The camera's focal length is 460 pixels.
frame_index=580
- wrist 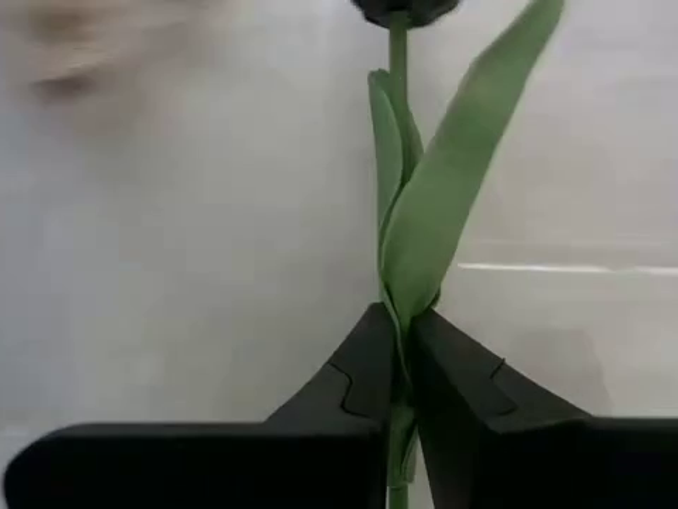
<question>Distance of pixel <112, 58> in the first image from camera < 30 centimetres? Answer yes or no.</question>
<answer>Yes</answer>
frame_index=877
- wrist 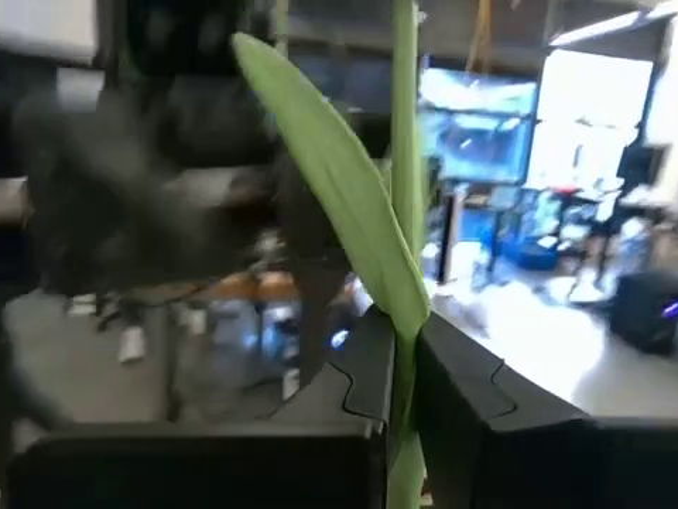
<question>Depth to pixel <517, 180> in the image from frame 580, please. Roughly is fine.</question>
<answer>14 centimetres</answer>
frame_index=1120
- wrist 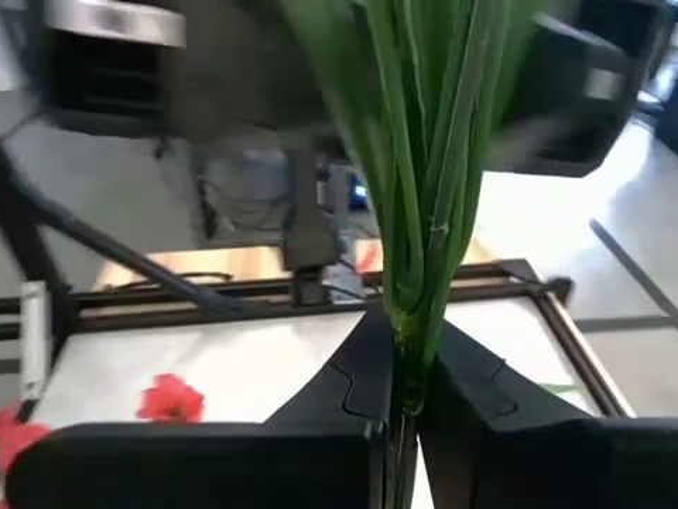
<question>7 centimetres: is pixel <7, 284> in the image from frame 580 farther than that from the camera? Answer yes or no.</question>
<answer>Yes</answer>
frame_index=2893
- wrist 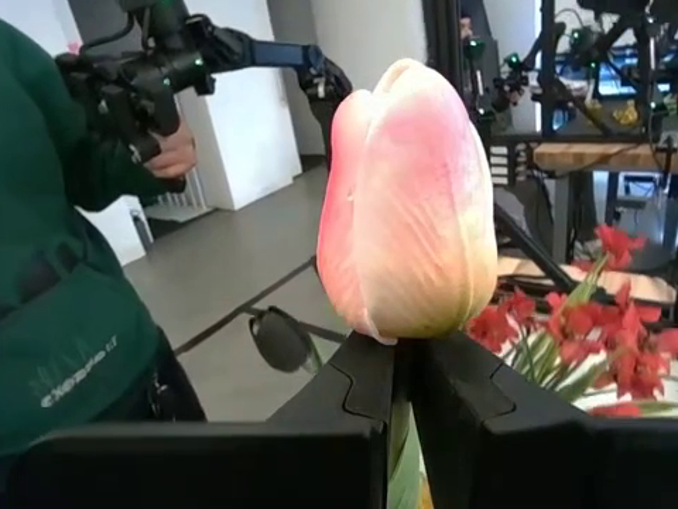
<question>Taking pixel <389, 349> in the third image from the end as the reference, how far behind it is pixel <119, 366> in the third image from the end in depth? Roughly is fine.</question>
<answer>241 centimetres</answer>
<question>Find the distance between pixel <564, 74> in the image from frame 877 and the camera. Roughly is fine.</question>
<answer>397 centimetres</answer>
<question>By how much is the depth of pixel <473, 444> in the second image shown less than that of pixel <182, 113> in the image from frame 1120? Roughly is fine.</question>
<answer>5 centimetres</answer>
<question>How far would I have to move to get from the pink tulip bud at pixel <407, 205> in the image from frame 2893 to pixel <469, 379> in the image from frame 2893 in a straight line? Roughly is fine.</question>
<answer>3 centimetres</answer>
